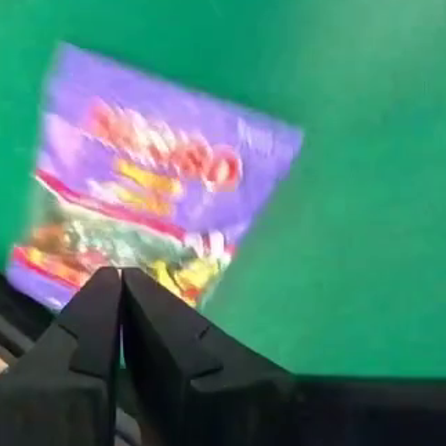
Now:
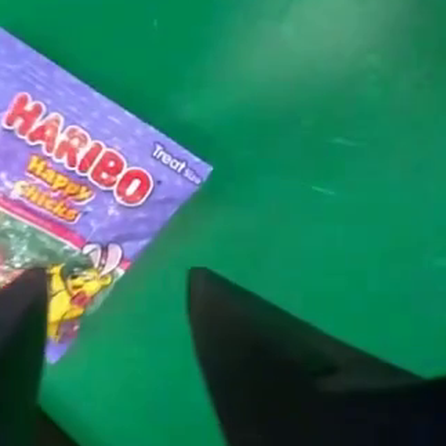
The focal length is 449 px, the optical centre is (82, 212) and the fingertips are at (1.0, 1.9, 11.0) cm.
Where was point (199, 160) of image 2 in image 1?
[287, 127]
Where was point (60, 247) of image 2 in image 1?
[160, 242]
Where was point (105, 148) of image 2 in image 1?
[187, 137]
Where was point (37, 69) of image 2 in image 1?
[108, 75]
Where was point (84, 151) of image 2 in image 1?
[167, 143]
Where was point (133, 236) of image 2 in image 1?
[232, 220]
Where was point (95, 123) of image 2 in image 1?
[173, 114]
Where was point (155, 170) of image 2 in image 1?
[242, 148]
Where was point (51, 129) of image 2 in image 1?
[131, 129]
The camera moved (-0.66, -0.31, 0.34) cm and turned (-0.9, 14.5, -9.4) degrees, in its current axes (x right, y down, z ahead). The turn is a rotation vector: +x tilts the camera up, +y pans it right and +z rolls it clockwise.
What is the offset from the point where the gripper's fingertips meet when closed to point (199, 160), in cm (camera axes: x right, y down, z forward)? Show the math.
Match in image 1: (287, 127)
Lens distortion: small
With the camera's turn undone = (287, 127) rotated by (0.9, -14.5, 9.4) degrees = (173, 150)
Parallax in x = 173 − 199 = -26 px
Pixels from centre = 173 − 82 = 91 px
Depth = (focal length × move right − pixels from centre × move ahead) / parallax = (449 × (-0.66) − 91 × 0.34) / (-26) = (-296.34 − 30.94) / (-26) = -327.28 / (-26) = 12.6 cm
Right of the camera = (x − centre x) × depth / focal length = (199 − 82) × 12.6 / 449 = 3.3 cm
Down from the camera = (y − centre y) × depth / focal length = (160 − 212) × 12.6 / 449 = -1.5 cm
Offset = (right, down, depth) − fingertips = (3.3, -1.5, 12.6) − (1.0, 1.9, 11.0) = (2.3, -3.4, 1.6) cm
Between the fingers? no
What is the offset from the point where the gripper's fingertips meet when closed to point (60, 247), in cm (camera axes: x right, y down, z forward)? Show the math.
Match in image 1: (160, 242)
Lens distortion: small
With the camera's turn undone = (160, 242) rotated by (0.9, -14.5, 9.4) degrees = (41, 238)
Parallax in x = 41 − 60 = -19 px
Pixels from centre = 41 − 82 = -41 px
Depth = (focal length × move right − pixels from centre × move ahead) / parallax = (449 × (-0.66) − (-41) × 0.34) / (-19) = (-296.34 − (-13.94)) / (-19) = -282.4 / (-19) = 14.9 cm
Right of the camera = (x − centre x) × depth / focal length = (60 − 82) × 14.9 / 449 = -0.7 cm
Down from the camera = (y − centre y) × depth / focal length = (247 − 212) × 14.9 / 449 = 1.2 cm
Offset = (right, down, depth) − fingertips = (-0.7, 1.2, 14.9) − (1.0, 1.9, 11.0) = (-1.7, -0.7, 3.9) cm
Between the fingers? no
